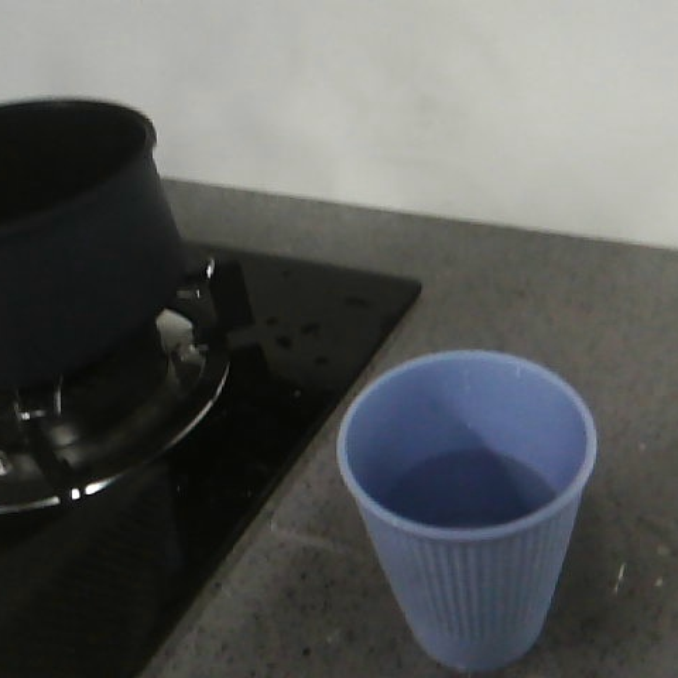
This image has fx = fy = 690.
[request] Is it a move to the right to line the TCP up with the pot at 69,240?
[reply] no
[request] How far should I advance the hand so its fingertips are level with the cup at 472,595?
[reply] about 7.1 cm
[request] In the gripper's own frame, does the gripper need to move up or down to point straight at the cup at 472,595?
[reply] down
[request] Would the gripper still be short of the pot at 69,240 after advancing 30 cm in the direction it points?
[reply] no
